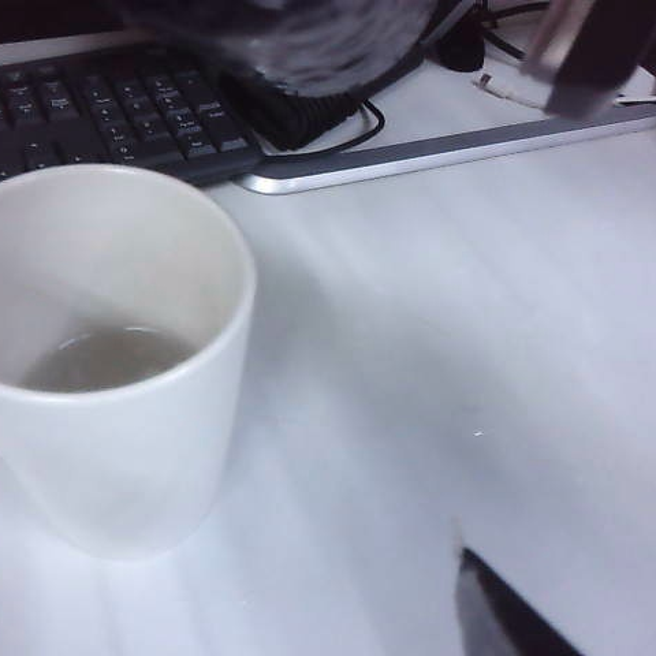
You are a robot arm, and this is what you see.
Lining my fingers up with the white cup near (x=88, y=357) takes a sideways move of six centimetres left.
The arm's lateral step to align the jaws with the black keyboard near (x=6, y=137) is fourteen centimetres left.
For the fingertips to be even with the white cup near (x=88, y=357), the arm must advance thirteen centimetres.
